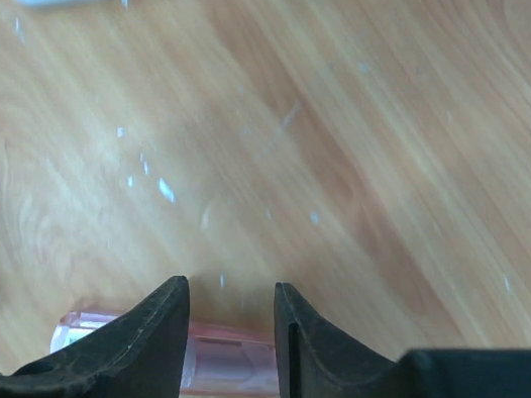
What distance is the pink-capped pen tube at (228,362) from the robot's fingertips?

2.7 centimetres.

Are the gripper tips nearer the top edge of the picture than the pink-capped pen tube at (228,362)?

Yes.

